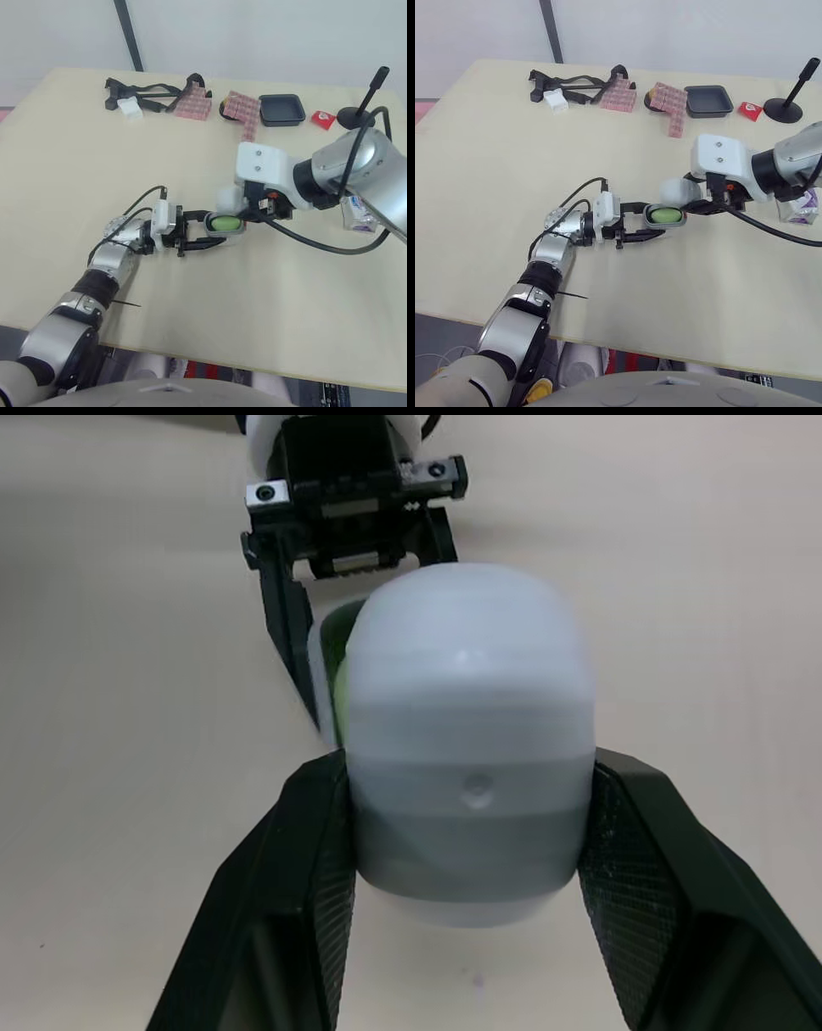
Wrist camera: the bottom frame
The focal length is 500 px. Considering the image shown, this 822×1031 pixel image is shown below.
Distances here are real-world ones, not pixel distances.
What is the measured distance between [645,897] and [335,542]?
16.1 centimetres

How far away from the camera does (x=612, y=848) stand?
0.075 m

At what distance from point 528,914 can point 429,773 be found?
0.032 m

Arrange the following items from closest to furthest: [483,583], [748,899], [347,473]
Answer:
1. [748,899]
2. [483,583]
3. [347,473]

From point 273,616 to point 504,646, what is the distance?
0.122 metres

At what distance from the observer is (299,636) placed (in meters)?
0.174

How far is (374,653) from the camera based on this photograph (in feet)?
0.263

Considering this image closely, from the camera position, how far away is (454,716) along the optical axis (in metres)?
0.074

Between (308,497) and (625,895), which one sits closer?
(625,895)

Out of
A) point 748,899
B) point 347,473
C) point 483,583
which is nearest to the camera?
point 748,899

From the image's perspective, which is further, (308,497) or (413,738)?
(308,497)

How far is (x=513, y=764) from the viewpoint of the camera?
75 millimetres

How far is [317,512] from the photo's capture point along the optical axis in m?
0.166

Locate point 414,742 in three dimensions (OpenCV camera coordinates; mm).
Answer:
(0, 3, 75)

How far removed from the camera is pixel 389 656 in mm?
78

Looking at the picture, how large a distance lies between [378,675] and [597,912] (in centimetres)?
5.2

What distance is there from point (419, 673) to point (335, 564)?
13.5cm

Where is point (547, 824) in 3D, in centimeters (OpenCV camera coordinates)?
(2.1, 1.6, 7.9)

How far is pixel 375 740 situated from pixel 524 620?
0.030 m

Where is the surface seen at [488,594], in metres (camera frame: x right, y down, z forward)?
(0.012, -0.021, 0.081)

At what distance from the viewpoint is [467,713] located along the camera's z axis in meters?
0.073

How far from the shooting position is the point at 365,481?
0.157 m

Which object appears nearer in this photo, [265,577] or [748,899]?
[748,899]
